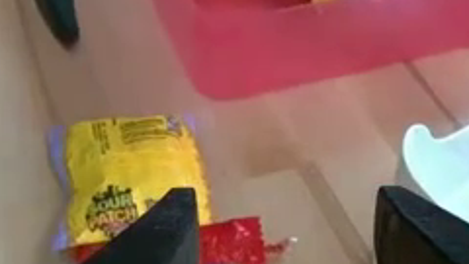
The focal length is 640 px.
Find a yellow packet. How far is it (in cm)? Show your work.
Pixel: (126, 157)
Edges: (68, 185), (201, 169)
Size in pixels = √((201 − 68)² + (185 − 169)²) = 134 px
Actual size ≈ 6.4 cm
Depth = focal length × actual size ÷ size in pixels = 640 × 6.4 ÷ 134 = 30.6 cm
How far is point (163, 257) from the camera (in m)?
0.08
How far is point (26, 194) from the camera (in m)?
0.30
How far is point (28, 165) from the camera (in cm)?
31.6
